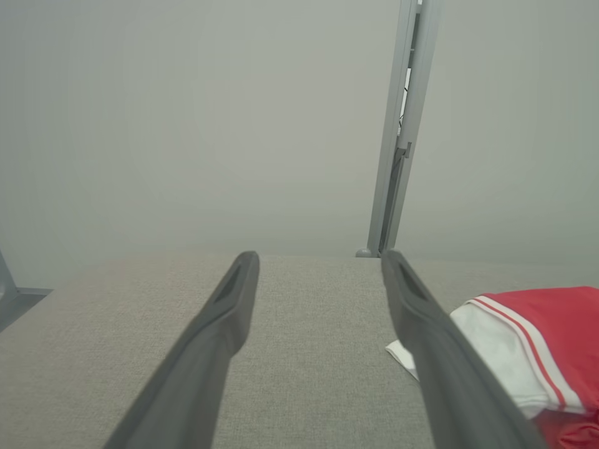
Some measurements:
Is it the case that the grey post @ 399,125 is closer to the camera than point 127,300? No.
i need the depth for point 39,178 Relative to the camera, point 39,178 sits at a depth of 72.3 centimetres.
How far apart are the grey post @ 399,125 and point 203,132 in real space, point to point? The Euclidean distance from the grey post @ 399,125 to point 203,132 measures 41.6 centimetres.
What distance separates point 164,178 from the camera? Point 164,178 has a depth from the camera of 70.8 centimetres.
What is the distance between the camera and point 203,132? Point 203,132 appears at a camera distance of 66.4 centimetres.
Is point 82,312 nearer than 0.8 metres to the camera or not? Yes.
